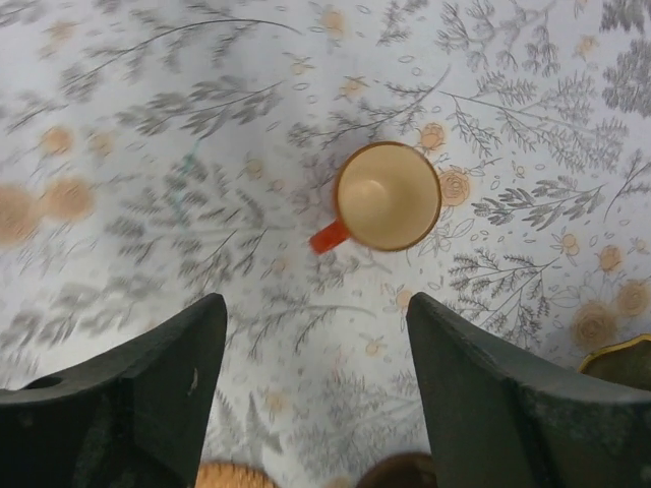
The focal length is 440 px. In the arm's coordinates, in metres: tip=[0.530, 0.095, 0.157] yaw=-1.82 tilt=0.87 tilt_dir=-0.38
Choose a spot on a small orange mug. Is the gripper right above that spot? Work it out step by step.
Small orange mug: at (388, 198)
Where the gripper would land: (285, 272)
Gap right in the picture ≈ 0.058 m
Gap up in the picture ≈ 0.046 m
Picture right, in the arm's axes = (cos(yaw), sin(yaw)) = (cos(-1.82), sin(-1.82)) = (-0.247, -0.969)
Picture up, in the arm's axes = (-sin(yaw), cos(yaw)) = (0.969, -0.247)
Move = gap right × picture right + gap up × picture up = 0.058 × (-0.247, -0.969) + 0.046 × (0.969, -0.247) = (0.030, -0.068) m
Goal = tip + move = (0.530, 0.095) + (0.030, -0.068) = (0.560, 0.027) m
Distance to move = √(0.030² + (-0.068)²) = 0.074 m
Lined up (within 0.02 m)? 0.074 ≥ 0.02, so no
